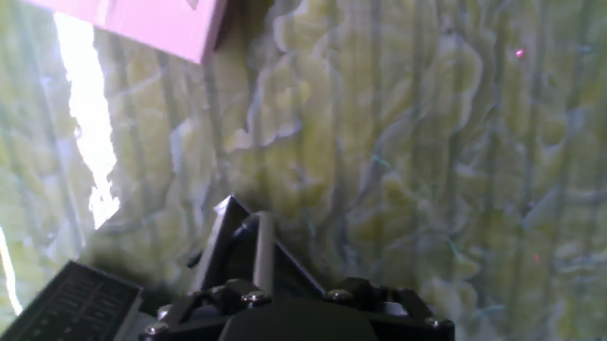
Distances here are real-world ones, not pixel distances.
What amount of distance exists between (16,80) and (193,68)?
0.541ft

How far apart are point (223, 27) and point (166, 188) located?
17.1 cm

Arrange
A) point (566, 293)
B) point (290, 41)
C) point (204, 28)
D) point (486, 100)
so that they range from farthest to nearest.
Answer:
point (566, 293) > point (486, 100) > point (290, 41) > point (204, 28)

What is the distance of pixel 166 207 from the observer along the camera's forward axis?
44.9 cm

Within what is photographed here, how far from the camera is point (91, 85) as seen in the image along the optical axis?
406 mm

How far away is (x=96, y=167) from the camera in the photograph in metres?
0.431

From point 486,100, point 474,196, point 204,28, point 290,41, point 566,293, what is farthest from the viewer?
point 566,293

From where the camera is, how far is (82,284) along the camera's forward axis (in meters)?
0.411

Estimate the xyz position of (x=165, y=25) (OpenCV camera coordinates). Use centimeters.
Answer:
(-10.4, -10.5, 31.9)

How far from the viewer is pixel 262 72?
410mm

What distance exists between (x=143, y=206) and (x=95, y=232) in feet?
0.196

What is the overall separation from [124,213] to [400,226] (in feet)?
0.964

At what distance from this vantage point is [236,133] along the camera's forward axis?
42.7cm

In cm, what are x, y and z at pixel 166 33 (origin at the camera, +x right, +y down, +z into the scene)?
(-10.4, -10.0, 32.1)

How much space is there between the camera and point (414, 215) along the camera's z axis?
0.466m

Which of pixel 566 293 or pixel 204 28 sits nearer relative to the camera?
pixel 204 28

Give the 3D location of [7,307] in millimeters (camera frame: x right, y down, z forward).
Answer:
(-331, 156, 474)

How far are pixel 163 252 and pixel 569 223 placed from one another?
44.7 cm

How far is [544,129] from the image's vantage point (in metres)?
0.442

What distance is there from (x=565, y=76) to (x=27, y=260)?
586mm

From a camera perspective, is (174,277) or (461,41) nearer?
(461,41)

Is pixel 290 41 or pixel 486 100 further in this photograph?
pixel 486 100

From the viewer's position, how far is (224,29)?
0.396m
